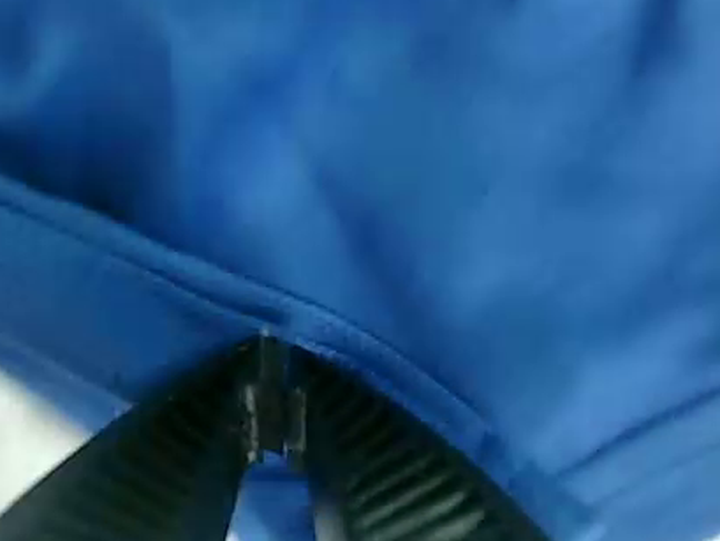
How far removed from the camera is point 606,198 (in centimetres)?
14.2

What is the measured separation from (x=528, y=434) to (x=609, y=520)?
0.02 m

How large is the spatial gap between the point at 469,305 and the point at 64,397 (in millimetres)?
76

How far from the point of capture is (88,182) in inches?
5.29

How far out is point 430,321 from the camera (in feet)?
0.47

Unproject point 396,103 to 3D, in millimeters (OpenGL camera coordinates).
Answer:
(6, 28, -135)

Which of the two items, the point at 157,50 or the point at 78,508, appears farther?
the point at 157,50

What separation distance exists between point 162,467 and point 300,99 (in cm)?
6.5

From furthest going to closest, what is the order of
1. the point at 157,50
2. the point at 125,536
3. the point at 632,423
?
1. the point at 632,423
2. the point at 157,50
3. the point at 125,536

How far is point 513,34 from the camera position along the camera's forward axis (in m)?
0.13

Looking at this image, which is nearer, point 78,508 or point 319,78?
point 78,508

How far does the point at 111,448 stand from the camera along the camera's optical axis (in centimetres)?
10.2

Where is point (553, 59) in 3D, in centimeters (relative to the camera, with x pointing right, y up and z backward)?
(3.2, 3.5, -13.4)

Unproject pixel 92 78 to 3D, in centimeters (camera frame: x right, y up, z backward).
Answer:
(-4.4, 3.2, -12.9)

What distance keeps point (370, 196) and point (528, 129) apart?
0.03m

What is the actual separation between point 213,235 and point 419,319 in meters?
0.04

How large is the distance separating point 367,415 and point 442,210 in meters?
0.04

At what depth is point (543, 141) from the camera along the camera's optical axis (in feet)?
0.45

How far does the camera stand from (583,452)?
15.3 centimetres

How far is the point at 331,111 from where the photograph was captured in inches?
5.28

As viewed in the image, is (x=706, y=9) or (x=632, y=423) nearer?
(x=706, y=9)

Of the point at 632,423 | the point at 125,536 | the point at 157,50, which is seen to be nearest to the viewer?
the point at 125,536

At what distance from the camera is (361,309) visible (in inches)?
5.67
